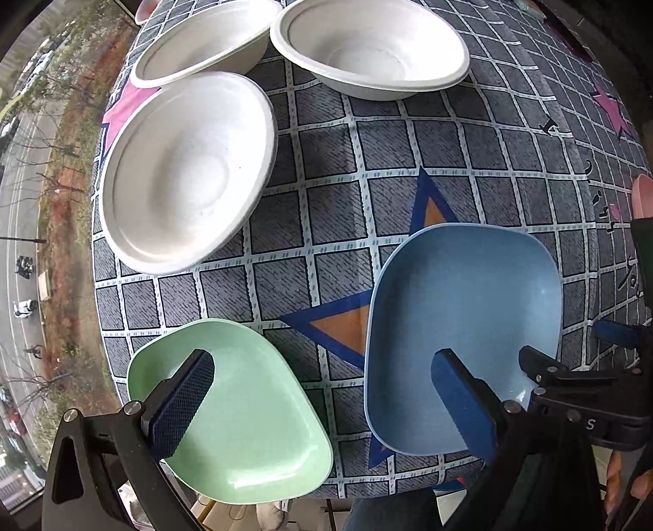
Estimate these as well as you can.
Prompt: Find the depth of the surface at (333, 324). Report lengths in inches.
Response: about 7.5 in

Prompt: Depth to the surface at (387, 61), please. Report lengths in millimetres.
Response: about 182 mm

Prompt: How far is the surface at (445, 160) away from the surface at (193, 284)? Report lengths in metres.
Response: about 0.229 m

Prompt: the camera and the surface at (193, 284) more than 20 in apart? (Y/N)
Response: N

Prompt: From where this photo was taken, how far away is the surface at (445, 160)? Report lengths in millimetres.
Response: about 183 mm

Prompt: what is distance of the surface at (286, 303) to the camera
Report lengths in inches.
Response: about 7.5 in

